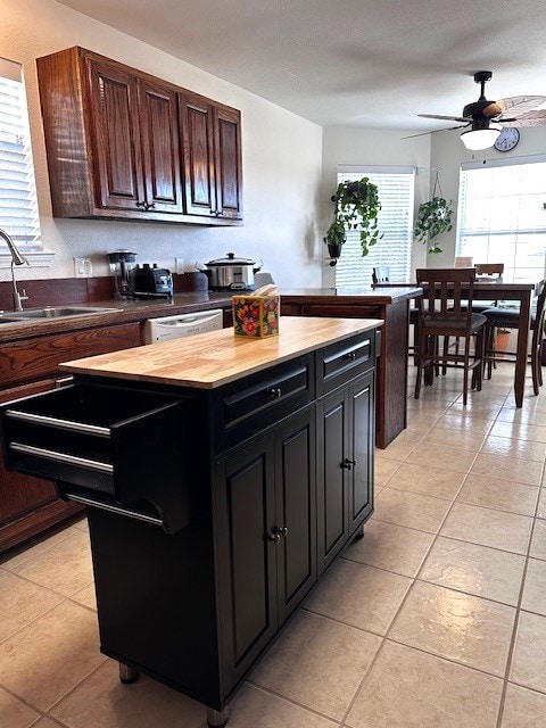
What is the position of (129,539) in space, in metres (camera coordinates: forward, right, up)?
(1.27, -0.37, -0.45)

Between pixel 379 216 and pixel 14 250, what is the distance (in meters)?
4.45

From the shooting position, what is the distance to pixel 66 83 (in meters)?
2.49

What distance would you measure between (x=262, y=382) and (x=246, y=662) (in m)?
0.73

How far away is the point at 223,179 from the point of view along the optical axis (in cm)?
349

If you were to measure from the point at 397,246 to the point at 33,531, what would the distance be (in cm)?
497

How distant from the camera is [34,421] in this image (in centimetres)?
107

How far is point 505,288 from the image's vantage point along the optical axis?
377cm

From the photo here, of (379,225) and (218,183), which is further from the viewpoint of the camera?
(379,225)

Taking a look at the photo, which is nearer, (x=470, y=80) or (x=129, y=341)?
(x=129, y=341)

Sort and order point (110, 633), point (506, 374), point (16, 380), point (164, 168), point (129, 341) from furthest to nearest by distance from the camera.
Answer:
point (506, 374) → point (164, 168) → point (129, 341) → point (16, 380) → point (110, 633)

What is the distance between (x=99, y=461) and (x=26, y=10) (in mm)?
2581

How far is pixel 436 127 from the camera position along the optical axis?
5.43m

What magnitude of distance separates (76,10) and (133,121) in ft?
2.23

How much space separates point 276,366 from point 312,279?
4192mm

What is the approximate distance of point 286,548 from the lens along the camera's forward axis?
1450 millimetres

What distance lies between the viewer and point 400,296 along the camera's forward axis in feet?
9.58

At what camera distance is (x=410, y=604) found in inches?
67.4

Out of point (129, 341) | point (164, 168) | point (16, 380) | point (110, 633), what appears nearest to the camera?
point (110, 633)

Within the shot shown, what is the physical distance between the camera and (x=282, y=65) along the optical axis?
3609mm

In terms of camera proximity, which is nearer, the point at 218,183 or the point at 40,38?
the point at 40,38

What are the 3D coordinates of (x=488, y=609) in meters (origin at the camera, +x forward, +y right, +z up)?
(1.68, 0.73, -0.83)

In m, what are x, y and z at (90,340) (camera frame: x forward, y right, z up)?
(2.18, -0.80, 0.10)
